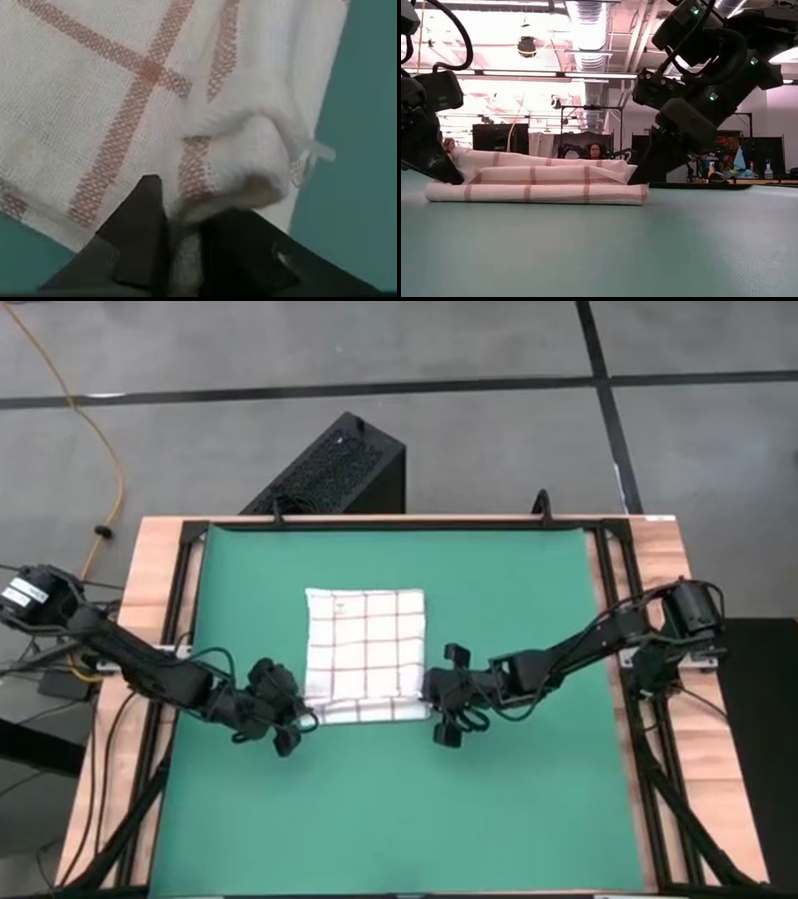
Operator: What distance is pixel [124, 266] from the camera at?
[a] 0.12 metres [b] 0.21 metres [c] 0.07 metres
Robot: [c] 0.07 metres
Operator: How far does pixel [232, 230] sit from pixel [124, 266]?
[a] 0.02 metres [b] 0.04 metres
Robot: [a] 0.02 metres
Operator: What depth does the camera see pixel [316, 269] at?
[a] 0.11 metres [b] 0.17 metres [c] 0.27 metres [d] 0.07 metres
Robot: [d] 0.07 metres
